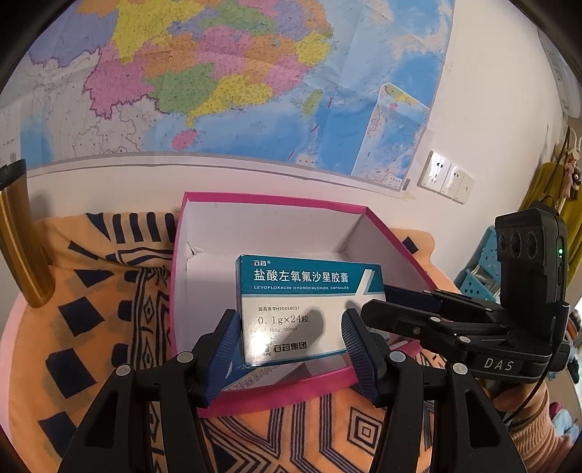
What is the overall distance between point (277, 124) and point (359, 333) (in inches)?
11.50

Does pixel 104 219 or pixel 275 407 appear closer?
pixel 275 407

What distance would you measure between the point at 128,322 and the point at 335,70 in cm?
43.6

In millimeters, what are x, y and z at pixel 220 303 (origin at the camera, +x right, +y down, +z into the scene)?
(-91, 60, 270)

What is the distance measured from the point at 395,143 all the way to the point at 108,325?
1.711ft

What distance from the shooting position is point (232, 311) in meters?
0.11

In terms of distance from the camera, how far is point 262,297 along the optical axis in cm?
12.4

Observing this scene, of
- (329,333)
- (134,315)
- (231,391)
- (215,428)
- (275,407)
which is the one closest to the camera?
(231,391)

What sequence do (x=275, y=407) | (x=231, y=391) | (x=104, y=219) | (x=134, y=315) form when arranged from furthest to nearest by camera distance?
(x=104, y=219) → (x=134, y=315) → (x=275, y=407) → (x=231, y=391)

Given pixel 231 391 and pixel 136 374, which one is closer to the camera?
pixel 136 374

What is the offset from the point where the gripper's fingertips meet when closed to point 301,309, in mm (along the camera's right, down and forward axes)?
(6, -3, 1)

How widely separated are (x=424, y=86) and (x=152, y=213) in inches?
20.42

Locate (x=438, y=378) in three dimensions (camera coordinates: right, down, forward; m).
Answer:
(0.055, 0.046, 0.062)

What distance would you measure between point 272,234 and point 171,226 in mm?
156

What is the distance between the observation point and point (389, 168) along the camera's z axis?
0.37m

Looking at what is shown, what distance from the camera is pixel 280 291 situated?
129mm

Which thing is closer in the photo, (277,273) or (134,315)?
(277,273)

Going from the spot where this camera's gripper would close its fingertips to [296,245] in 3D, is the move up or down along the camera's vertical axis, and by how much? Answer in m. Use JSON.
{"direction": "up", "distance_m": 0.053}

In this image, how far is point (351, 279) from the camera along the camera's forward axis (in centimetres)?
15.7

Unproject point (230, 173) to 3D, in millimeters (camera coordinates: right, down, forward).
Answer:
(-89, -122, 304)

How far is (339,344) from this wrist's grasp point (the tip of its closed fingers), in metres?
0.04

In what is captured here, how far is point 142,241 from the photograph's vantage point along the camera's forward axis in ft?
0.92

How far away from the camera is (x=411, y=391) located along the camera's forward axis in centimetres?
5.5

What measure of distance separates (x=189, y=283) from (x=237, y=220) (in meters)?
0.11

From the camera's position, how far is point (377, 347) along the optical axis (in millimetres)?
82

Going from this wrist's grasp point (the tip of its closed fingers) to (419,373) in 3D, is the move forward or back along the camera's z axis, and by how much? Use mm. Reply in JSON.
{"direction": "back", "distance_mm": 68}

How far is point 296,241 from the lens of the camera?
1.211 feet
